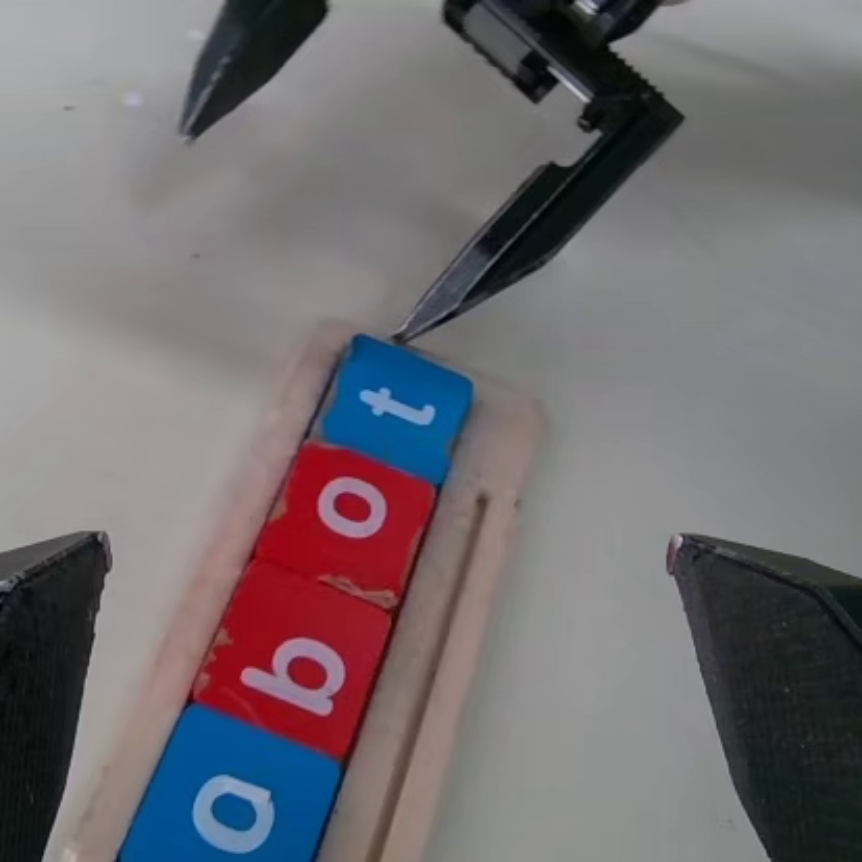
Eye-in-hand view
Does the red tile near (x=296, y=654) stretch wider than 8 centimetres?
No.
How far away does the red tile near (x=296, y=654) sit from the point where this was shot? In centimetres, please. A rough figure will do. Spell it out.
Sixteen centimetres.
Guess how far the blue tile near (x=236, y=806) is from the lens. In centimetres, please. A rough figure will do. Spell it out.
Fifteen centimetres.
